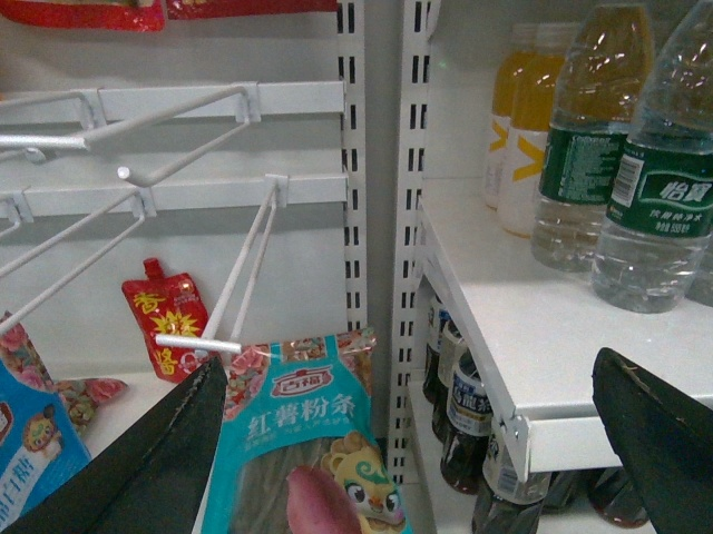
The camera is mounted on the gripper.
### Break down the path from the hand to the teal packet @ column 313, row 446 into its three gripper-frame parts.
left 6.5 cm; down 30.9 cm; forward 23.0 cm

